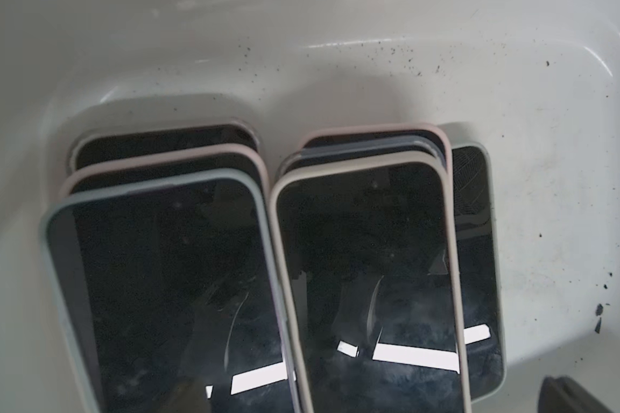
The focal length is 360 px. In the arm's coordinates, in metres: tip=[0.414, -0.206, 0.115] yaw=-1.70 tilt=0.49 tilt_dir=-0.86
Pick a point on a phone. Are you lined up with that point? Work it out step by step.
Phone: pixel (362, 215)
Going straight down, the gripper lands at: (315, 296)
Offset right in the image: about 0.019 m
Offset up in the image: about 0.031 m
Image right, in the arm's axes = (cos(yaw), sin(yaw)) = (cos(-1.70), sin(-1.70)) = (-0.129, -0.992)
Image up, in the arm's axes = (-sin(yaw), cos(yaw)) = (0.992, -0.129)
Move = offset right * image right + offset up * image up = 0.019 * (-0.129, -0.992) + 0.031 * (0.992, -0.129) = (0.028, -0.023) m
New position = tip + move = (0.414, -0.206) + (0.028, -0.023) = (0.442, -0.229) m
Distance to move = sqrt(0.028^2 + (-0.023)^2) = 0.036 m
Lined up (within 0.02 m)? 0.036 >= 0.02, so no
